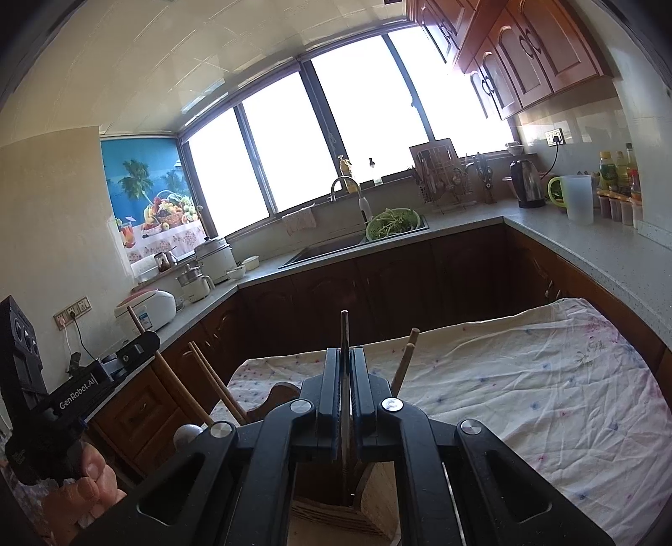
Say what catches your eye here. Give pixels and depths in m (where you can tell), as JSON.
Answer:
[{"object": "holder", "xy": [336, 515]}, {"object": "thin dark metal utensil", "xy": [345, 328]}, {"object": "grey counter", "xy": [588, 252]}, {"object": "dotted cloth", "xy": [525, 378], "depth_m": 0.287}]

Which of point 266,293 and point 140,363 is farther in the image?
point 266,293

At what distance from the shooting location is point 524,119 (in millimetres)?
1081

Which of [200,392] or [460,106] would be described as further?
[460,106]

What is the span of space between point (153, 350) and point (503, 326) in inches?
19.46

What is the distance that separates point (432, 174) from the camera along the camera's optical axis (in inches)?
49.61

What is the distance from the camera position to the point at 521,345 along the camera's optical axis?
0.345 meters

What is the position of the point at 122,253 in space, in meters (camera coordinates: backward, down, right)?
(-1.180, -0.221, -1.376)

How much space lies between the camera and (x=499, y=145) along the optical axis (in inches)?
52.48

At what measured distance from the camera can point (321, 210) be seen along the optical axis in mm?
1671

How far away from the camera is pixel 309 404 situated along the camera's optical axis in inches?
3.17

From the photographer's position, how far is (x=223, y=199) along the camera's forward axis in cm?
202.9

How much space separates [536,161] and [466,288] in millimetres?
1084

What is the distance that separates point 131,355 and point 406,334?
124.4 centimetres

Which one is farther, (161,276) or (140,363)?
(161,276)

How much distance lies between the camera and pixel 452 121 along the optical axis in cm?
138.0

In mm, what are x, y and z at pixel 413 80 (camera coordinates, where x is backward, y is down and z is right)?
(-1325, -1451, 504)

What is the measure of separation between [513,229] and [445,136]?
99.9 cm
